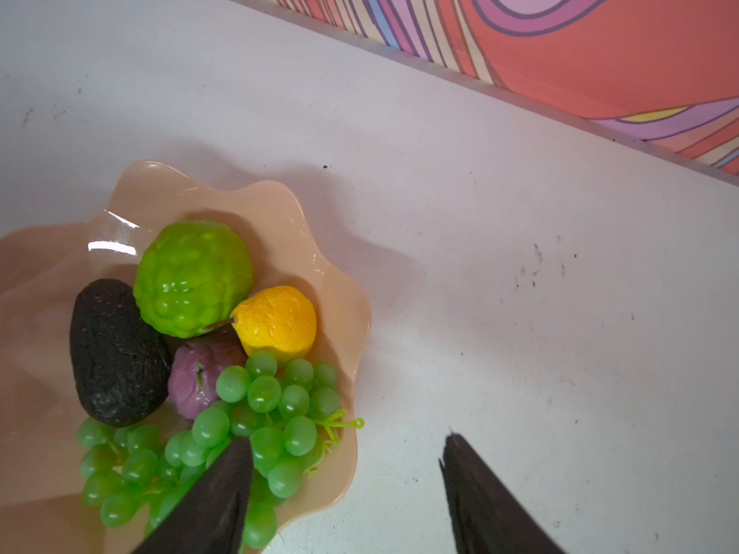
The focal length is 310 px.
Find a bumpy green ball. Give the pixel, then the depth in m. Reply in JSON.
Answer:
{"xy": [193, 278], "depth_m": 0.177}

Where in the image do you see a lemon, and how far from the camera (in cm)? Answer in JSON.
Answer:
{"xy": [278, 321], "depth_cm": 19.2}

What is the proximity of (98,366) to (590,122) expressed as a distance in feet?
1.683

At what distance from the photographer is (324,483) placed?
0.591 ft

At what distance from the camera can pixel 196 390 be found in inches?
7.26

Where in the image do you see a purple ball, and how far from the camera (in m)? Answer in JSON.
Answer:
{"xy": [195, 379], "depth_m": 0.185}

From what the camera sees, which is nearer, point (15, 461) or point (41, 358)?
point (15, 461)

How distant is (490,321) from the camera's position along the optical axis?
28.5 centimetres

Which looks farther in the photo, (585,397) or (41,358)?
(585,397)

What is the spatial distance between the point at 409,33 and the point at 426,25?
0.80 inches

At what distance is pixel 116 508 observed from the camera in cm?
16.2

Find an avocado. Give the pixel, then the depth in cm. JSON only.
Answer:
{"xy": [117, 352], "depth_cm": 18.0}

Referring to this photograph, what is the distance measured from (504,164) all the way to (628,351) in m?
0.200

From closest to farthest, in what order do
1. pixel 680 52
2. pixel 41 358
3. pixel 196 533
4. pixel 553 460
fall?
pixel 196 533 < pixel 41 358 < pixel 553 460 < pixel 680 52

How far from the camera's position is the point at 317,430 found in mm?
168

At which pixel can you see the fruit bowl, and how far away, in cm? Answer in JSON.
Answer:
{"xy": [278, 226], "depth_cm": 22.6}

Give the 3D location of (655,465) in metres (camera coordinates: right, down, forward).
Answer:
(0.236, 0.147, 0.275)

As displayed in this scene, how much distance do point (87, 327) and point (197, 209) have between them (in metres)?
0.098

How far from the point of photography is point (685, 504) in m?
0.271

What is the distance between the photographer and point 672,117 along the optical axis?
36.1cm

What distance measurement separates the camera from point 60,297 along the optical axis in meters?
0.201

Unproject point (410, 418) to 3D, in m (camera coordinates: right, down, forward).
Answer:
(0.032, 0.108, 0.254)
